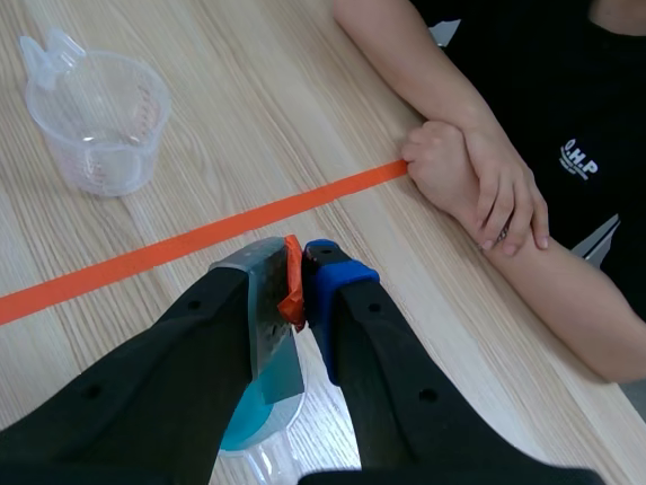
how far between pixel (x=563, y=2) and pixel (x=425, y=235)
Use millimeters.
Somewhere around 283 millimeters.
how far between pixel (x=253, y=93) and pixel (x=52, y=117)
Use millimeters.
Somewhere around 213 millimeters.
how far between pixel (x=580, y=241) and pixel (x=144, y=430)
Use millimeters.
Somewhere around 635 millimeters.
Which of pixel (x=253, y=93) and pixel (x=144, y=430) is at the greater distance from the camera?
Pixel (x=253, y=93), it's more distant.
